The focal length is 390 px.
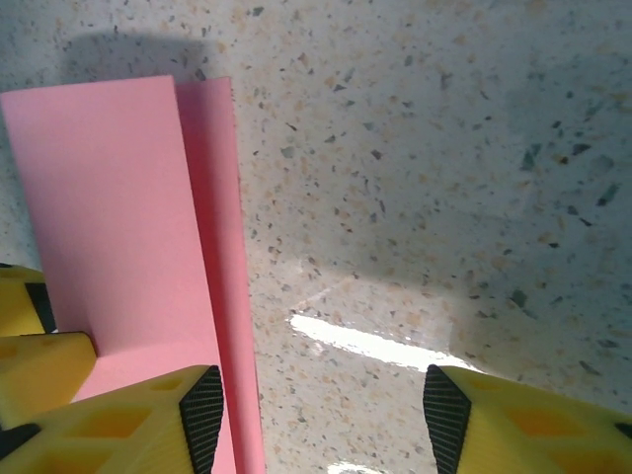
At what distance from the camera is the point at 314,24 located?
0.098 m

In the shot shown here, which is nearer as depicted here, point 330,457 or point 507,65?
point 507,65

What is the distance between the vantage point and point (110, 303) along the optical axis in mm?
144

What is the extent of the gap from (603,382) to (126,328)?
0.487 feet

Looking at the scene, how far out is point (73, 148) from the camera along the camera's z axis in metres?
0.131

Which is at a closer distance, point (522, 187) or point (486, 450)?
point (486, 450)

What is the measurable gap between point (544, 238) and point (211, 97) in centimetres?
10.2

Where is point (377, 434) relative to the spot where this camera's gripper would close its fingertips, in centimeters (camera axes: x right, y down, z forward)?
(1.8, 2.6, 2.8)

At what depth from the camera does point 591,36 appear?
0.071 meters

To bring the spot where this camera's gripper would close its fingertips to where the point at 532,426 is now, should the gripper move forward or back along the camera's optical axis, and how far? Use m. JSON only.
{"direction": "back", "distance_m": 0.023}

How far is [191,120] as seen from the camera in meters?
0.129

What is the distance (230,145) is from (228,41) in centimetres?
3.0

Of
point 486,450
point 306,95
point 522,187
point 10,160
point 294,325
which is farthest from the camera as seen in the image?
point 10,160

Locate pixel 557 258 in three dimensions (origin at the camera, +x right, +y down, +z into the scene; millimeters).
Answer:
(52, 4, 83)

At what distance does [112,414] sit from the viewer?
0.070 m

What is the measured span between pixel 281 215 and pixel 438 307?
5.3 cm

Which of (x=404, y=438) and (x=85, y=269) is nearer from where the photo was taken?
(x=404, y=438)

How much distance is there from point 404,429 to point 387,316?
0.037 m

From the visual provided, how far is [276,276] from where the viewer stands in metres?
0.127

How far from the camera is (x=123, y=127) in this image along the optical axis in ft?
0.411

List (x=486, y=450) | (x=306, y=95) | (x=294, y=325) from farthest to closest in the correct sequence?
(x=294, y=325)
(x=306, y=95)
(x=486, y=450)

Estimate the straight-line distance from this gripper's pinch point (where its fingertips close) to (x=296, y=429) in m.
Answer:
0.059

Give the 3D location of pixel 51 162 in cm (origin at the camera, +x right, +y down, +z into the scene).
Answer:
(-9.3, -2.7, 13.4)

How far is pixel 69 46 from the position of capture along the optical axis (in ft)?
0.502

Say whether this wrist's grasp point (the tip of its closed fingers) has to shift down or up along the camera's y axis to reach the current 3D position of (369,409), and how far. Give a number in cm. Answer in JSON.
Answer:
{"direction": "down", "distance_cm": 1.8}

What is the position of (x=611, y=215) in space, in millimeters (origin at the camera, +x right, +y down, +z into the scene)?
(59, -5, 77)

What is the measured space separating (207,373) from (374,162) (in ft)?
0.211
